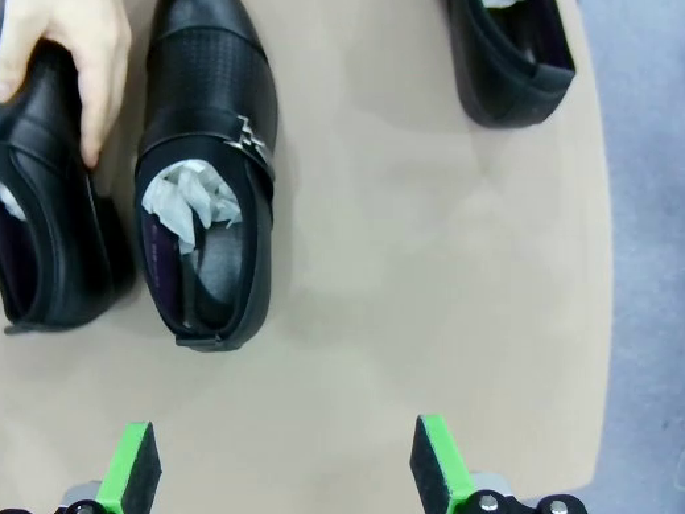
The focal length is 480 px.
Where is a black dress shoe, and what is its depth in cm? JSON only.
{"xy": [213, 107], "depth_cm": 26.2}
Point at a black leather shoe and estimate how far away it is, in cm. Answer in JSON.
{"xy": [514, 65], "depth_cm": 23.1}
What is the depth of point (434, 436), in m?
0.12
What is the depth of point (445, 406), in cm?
35.5
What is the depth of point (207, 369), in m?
0.36
